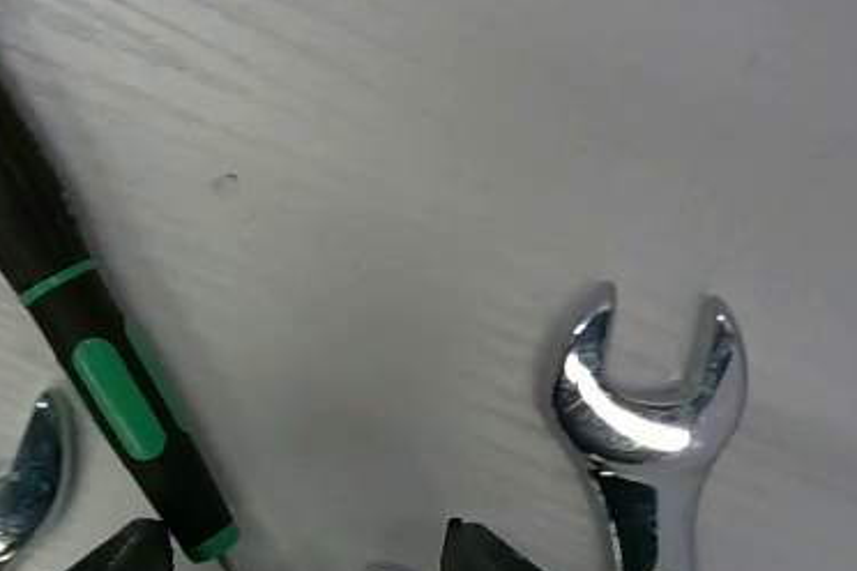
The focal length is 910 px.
Question: To slip past the thin green-black screwdriver at (38,256) without contact, should the gripper travel along the left or right part of the frame?
A: left
B: right
Answer: B

Question: If the gripper closed right now aiming at the thin green-black screwdriver at (38,256), on which side of the thin green-black screwdriver at (38,256), from the camera's view, would the gripper close, left or right?
A: right
B: left
Answer: A

